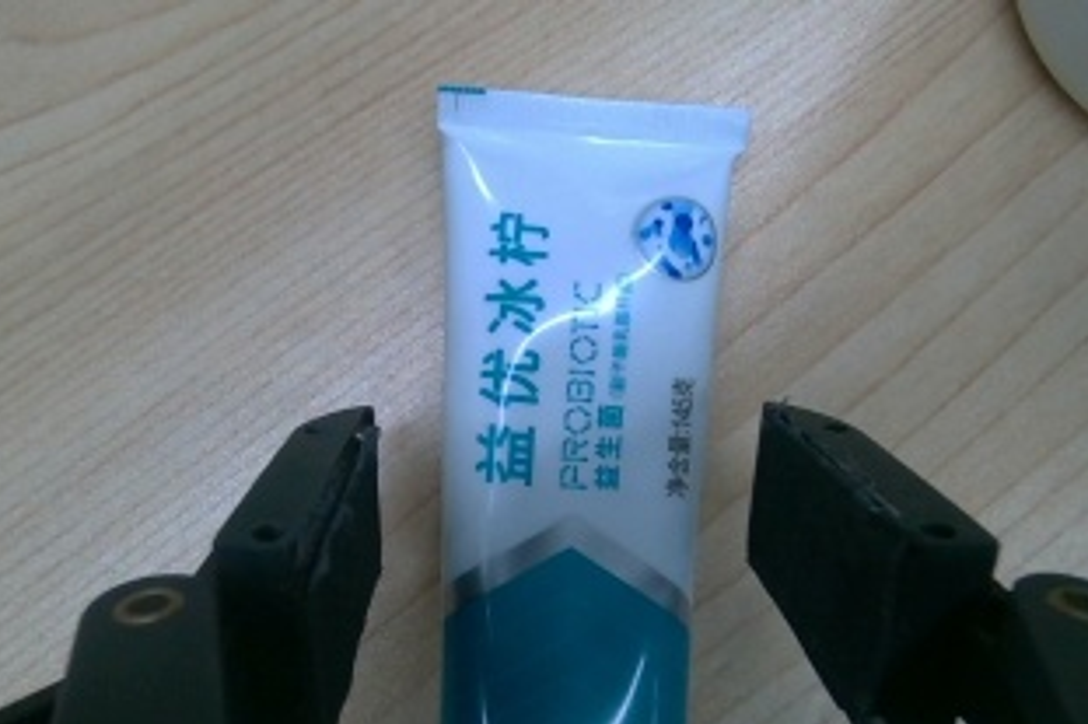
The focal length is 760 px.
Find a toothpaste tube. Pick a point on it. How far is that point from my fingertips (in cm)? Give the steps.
Where the fingertips would meet: at (555, 470), depth ≈ 11.4 cm
Toothpaste tube: at (585, 180), depth ≈ 10.9 cm
Ahead = object depth − fingertip depth = 10.9 − 11.4 = -0.5 cm
Right of the fingertips ≈ 0.4 cm
Down from the fingertips ≈ -4.2 cm
Total distance = √(ahead² + right² + down²) = √((-0.5)² + 0.4² + (-4.2)²) = 4.2 cm
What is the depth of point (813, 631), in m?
0.084
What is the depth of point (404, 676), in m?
0.119
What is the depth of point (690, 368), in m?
0.106
